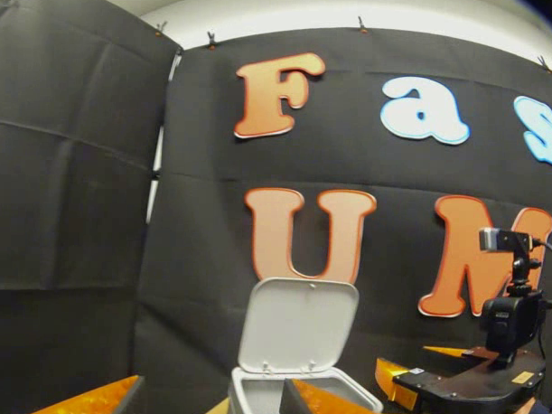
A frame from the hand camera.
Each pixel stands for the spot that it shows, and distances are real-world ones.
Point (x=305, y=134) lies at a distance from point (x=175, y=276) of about 60.6 cm.
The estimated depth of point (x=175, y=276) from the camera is 79.4 cm.
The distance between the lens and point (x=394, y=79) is 75.3 cm.
